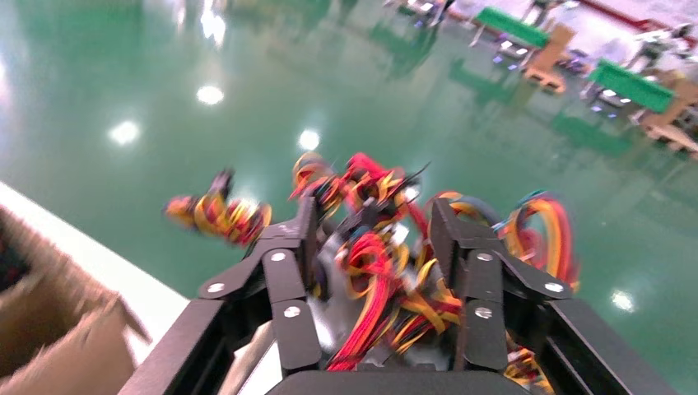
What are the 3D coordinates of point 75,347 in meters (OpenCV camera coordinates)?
(-0.199, 0.105, 0.256)

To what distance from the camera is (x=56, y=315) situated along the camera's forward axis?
0.33 meters

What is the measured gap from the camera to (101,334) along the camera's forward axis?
27.5 centimetres

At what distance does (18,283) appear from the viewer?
29.7 centimetres

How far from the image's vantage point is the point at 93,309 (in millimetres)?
287

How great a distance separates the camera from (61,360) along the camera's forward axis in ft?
0.82

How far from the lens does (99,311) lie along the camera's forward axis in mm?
268

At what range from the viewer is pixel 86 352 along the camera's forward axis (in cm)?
26.9

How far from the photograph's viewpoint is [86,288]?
282 millimetres

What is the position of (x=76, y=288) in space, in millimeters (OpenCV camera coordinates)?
(-224, 71, 290)

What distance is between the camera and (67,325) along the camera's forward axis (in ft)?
1.11
